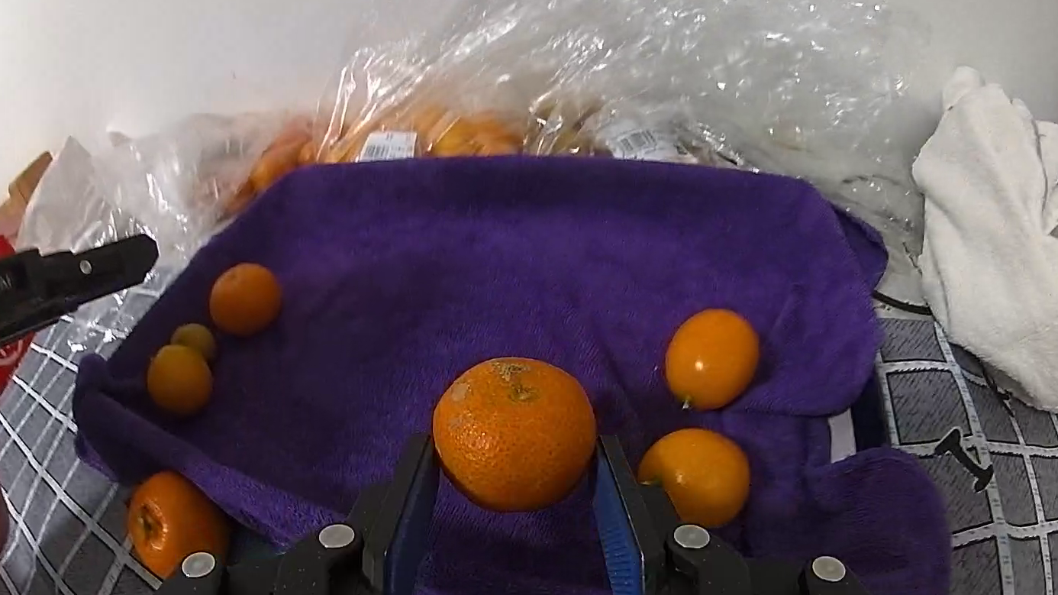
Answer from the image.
Question: Verify: width of the orange @ (x=514, y=433) > 2 cm?
Answer: Yes

Question: Taking depth into account, what's the distance between the orange @ (x=514, y=433) and the purple cloth @ (x=421, y=271)? [cm]
Answer: The distance is about 15.2 cm.

Question: Say which is nearer to the lens: the purple cloth @ (x=421, y=271) or the orange @ (x=514, y=433).
Answer: The orange, by the look of it.

